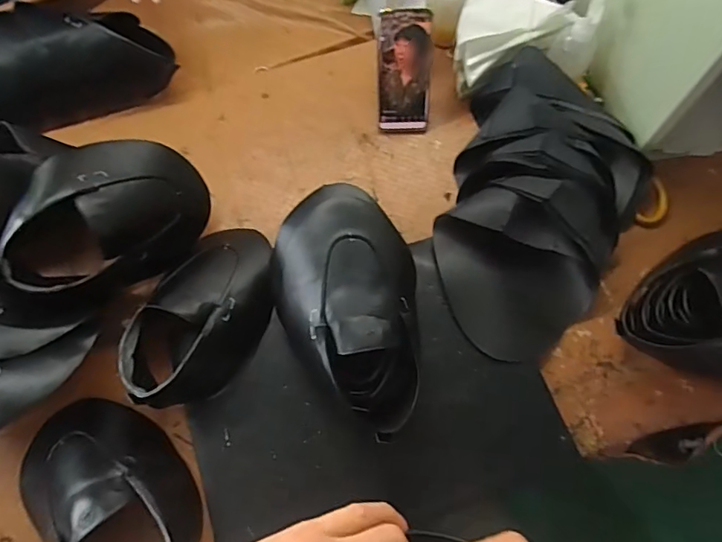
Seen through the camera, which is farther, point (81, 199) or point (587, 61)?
point (587, 61)

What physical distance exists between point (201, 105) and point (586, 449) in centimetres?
70.7

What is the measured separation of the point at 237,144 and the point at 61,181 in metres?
0.255

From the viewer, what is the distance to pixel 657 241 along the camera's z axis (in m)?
0.679

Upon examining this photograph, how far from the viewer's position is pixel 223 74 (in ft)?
2.749

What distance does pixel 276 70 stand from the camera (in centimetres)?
83.5

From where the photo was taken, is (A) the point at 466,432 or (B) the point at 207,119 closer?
(A) the point at 466,432

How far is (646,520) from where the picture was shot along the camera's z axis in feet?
3.729

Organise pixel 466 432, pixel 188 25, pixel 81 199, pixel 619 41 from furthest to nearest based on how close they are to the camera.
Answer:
pixel 188 25 > pixel 619 41 > pixel 466 432 > pixel 81 199

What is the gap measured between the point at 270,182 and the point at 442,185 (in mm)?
247

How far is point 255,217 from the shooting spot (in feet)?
2.356

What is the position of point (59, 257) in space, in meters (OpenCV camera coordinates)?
(-0.382, -0.017, 0.643)

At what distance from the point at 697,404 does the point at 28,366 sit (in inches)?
29.40

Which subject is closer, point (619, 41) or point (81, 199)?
point (81, 199)

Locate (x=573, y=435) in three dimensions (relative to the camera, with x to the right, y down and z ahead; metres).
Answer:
(0.246, 0.191, 0.597)

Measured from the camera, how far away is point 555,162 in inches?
25.65

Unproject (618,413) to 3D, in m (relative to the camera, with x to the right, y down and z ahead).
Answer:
(0.303, 0.168, 0.606)

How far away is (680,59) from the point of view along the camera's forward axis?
0.603 meters

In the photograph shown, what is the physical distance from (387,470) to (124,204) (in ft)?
1.382

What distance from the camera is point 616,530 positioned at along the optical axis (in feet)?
3.787

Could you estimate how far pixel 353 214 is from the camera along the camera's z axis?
1.896 feet

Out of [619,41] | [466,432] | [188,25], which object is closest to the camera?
[466,432]

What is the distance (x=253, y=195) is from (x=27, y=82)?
1.188 feet
